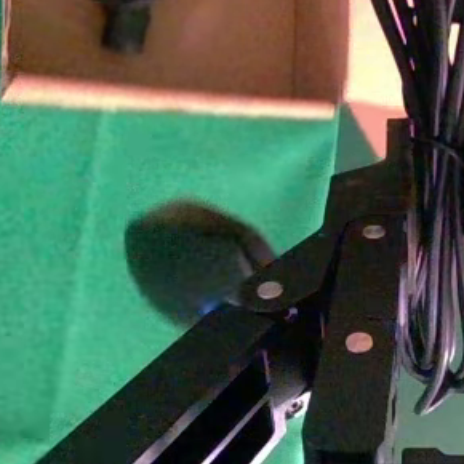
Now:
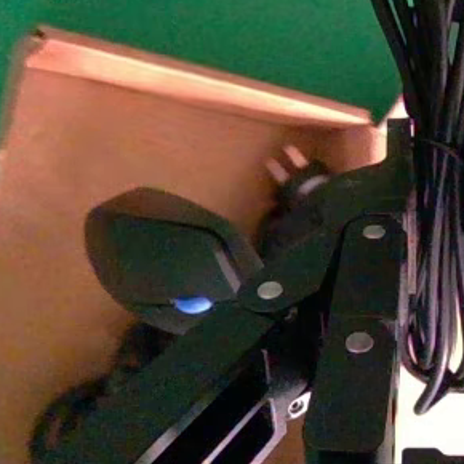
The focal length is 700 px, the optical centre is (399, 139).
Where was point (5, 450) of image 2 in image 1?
[71, 3]
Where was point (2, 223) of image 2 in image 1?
out of view
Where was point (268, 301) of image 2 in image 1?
on the gripper
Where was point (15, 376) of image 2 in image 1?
out of view
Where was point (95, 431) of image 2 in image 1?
on the gripper
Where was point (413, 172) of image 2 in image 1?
on the gripper
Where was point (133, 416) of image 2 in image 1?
on the gripper
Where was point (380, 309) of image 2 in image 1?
on the gripper
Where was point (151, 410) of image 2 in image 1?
on the gripper
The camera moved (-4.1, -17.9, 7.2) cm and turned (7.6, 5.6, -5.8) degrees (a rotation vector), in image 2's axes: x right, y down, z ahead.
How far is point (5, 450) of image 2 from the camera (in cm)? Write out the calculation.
Same point in image 1: (71, 3)
Lens distortion: too large to triangulate
Depth ~ 29.8 cm
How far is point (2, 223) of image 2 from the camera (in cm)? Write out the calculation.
Same point in image 1: out of view, so can't triangulate
Depth ~ 30.6 cm
